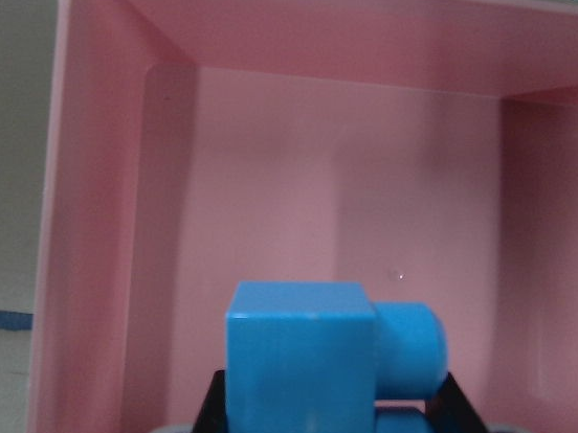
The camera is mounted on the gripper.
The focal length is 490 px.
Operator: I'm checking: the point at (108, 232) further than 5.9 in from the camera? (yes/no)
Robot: yes
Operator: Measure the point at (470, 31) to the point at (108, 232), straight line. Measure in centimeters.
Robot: They're about 19.1 cm apart.
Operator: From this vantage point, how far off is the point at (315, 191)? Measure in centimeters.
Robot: 28.4 cm, roughly.
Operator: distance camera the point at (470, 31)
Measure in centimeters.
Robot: That's 21.4 cm.
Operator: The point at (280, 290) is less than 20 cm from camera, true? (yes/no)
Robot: yes
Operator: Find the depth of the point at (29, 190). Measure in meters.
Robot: It's roughly 0.272 m from the lens.
